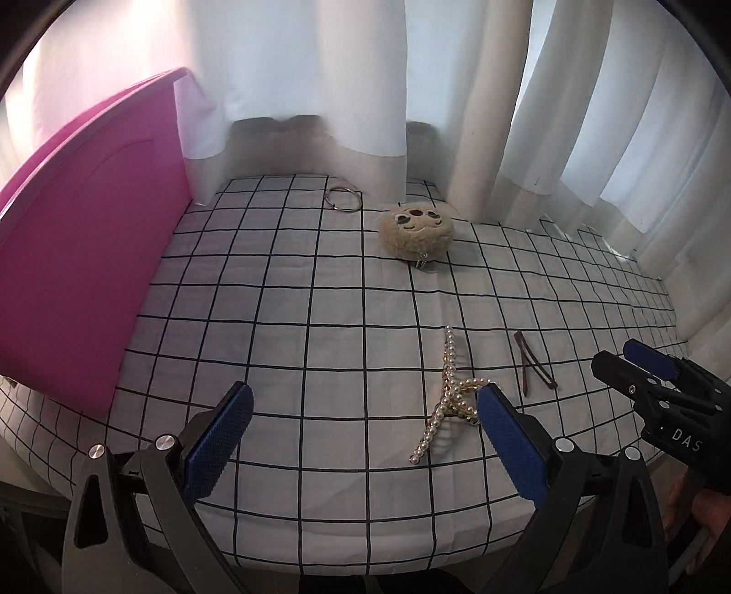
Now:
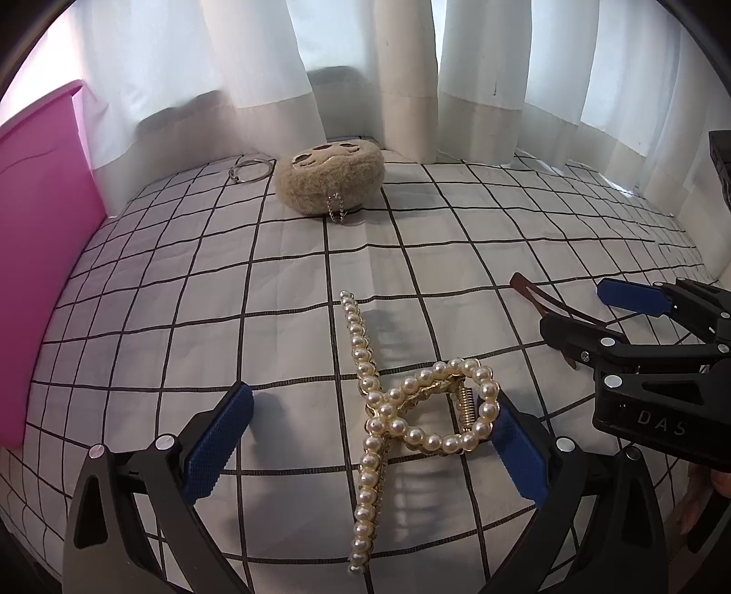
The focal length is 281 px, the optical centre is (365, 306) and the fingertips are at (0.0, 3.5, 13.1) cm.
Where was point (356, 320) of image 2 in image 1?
[450, 340]
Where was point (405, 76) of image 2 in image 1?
[478, 162]
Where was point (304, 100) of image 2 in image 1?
[400, 160]
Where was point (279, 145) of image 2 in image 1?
[374, 188]
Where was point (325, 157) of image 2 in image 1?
[421, 225]
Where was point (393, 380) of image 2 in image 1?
[458, 374]
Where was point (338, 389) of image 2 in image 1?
[423, 376]
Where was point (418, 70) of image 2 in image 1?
[489, 162]
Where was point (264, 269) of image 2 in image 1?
[374, 295]
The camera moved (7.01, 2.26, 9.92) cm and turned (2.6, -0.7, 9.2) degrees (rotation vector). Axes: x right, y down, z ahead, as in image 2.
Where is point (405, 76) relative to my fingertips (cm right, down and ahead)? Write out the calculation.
In image 1: (478, 162)
Lens distortion: too large to triangulate
Depth by eye ≈ 17.2 cm
Right of the camera ≈ 3.3 cm
Down from the camera ≈ -18.9 cm
From the fingertips = (right, down, depth) - fingertips = (3.3, -18.9, 17.2) - (0.0, 3.5, 13.1) = (3.3, -22.4, 4.1) cm
Between the fingers? no
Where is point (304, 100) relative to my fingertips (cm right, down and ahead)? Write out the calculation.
In image 1: (400, 160)
Lens distortion: too large to triangulate
Depth by eye ≈ 19.1 cm
Right of the camera ≈ -5.3 cm
Down from the camera ≈ -17.8 cm
From the fingertips = (right, down, depth) - fingertips = (-5.3, -17.8, 19.1) - (0.0, 3.5, 13.1) = (-5.3, -21.3, 6.0) cm
Between the fingers? no
